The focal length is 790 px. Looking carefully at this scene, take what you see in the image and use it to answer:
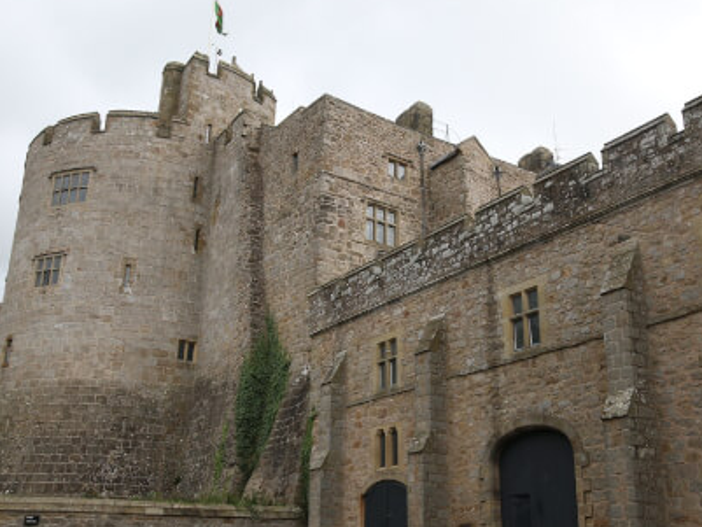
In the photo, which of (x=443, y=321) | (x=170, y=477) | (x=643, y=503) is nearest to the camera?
(x=643, y=503)

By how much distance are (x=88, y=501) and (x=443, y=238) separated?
1090 cm

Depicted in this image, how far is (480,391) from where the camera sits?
1758 centimetres

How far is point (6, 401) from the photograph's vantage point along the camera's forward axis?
30008 mm

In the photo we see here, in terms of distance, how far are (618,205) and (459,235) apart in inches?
187

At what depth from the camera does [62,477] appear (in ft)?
92.3

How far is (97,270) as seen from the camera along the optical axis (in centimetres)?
3095

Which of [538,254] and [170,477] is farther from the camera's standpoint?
[170,477]

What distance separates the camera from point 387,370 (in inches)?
821

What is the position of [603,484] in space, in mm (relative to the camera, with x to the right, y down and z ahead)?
(4670, 4085, 14323)

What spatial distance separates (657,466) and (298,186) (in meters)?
17.3

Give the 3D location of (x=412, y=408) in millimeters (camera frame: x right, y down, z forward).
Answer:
(1535, 3631, 19508)

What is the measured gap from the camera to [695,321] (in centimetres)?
1357

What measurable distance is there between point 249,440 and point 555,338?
13324 millimetres

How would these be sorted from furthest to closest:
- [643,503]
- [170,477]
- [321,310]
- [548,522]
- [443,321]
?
[170,477] > [321,310] > [443,321] > [548,522] > [643,503]

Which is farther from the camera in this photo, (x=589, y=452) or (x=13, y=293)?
(x=13, y=293)

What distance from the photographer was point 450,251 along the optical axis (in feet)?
63.9

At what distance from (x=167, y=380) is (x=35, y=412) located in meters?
4.79

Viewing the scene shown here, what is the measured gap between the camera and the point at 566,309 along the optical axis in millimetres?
15959

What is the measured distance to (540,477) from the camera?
16.0 m

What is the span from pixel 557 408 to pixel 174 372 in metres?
18.8

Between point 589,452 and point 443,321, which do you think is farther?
point 443,321

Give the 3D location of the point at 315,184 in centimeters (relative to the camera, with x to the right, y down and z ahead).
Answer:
(-118, -266, 2668)
